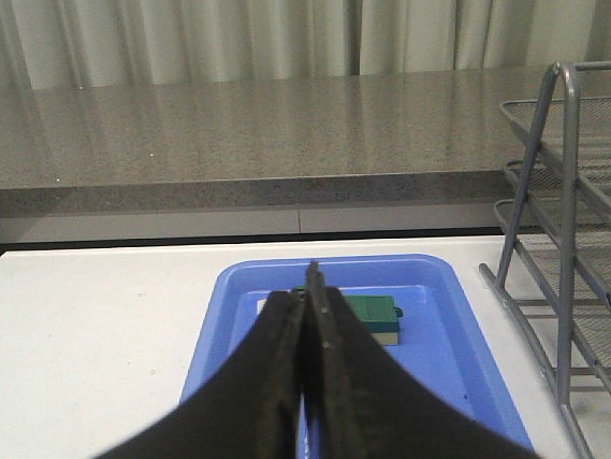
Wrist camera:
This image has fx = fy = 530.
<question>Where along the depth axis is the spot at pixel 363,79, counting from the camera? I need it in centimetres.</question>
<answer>Maybe 122.1 centimetres.</answer>
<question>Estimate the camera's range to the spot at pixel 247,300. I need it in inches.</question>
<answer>About 24.0 inches from the camera.</answer>
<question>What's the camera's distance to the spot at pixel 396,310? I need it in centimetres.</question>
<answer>About 53.3 centimetres.</answer>
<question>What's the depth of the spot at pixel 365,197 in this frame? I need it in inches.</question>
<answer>Depth: 27.6 inches.</answer>
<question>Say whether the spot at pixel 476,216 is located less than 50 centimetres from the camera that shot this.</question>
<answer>no</answer>
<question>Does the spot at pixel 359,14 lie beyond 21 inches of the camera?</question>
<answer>yes</answer>
